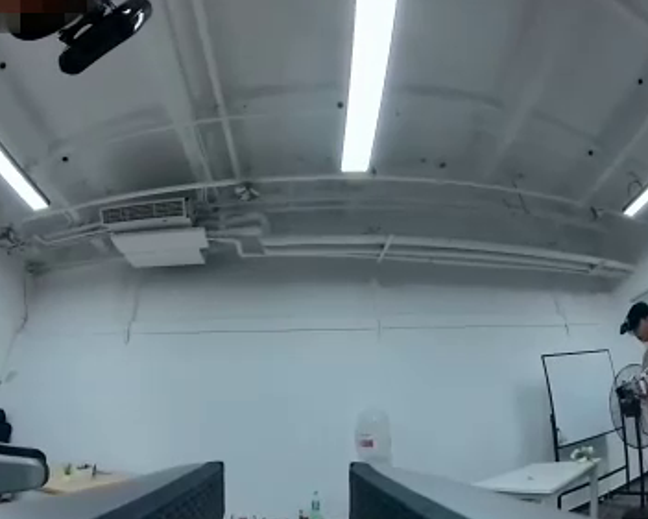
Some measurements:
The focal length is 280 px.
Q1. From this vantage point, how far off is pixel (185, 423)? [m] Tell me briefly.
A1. Approximately 1.96 m.

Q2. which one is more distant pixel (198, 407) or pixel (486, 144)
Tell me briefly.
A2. Pixel (486, 144) sits farther back.

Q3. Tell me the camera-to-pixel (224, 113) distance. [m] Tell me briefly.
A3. It's 2.07 m away.

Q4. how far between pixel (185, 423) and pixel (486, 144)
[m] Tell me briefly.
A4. roughly 4.03 m

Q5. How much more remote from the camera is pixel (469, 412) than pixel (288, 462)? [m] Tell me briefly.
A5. About 0.36 m.

